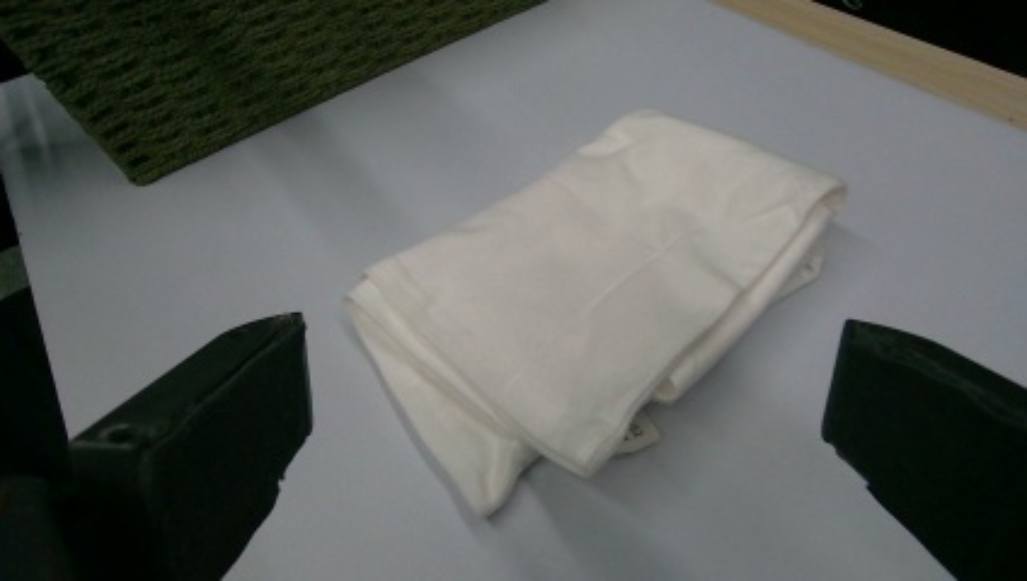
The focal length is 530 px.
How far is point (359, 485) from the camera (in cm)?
21.6
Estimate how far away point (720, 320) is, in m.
0.210
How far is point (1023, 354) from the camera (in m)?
0.226
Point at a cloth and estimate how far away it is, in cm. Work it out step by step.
Position in the image: (606, 277)
Edges: (405, 418), (817, 172)
Span in pixels = √((817 − 405)² + (418 − 172)²) = 480 px
Physical span ≈ 21.5 cm
Distance = focal length × physical span ÷ span in pixels = 530 × 21.5 ÷ 480 = 23.7 cm
